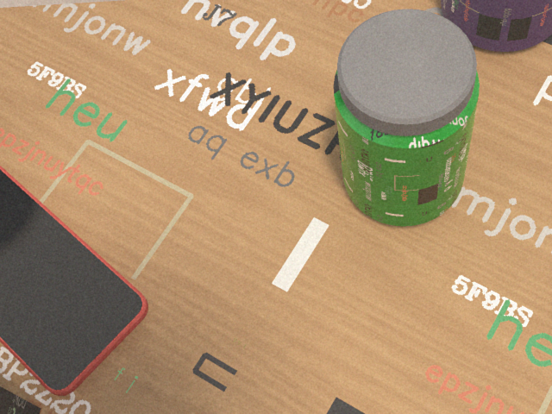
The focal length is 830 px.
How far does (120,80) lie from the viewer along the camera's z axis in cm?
57.4

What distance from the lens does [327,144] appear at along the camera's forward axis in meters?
0.532

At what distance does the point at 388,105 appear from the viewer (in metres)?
0.398

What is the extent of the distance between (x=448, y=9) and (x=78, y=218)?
0.275 meters

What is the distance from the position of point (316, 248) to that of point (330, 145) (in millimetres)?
72

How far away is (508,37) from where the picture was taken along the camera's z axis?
1.722ft

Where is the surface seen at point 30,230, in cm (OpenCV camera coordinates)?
(-15.3, 1.5, 52.3)

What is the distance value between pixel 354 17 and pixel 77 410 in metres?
0.314

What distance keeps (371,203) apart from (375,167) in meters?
0.047

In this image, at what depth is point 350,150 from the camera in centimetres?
44.3

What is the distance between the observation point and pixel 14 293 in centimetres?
50.6

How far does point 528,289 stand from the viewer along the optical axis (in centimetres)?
47.5

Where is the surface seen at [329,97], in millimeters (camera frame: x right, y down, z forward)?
(35, -72, 547)

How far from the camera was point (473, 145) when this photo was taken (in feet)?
1.703

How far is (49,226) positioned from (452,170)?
0.823ft

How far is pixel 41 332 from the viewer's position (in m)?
0.493

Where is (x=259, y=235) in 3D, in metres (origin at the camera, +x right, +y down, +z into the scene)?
(-0.010, 0.017, 0.511)
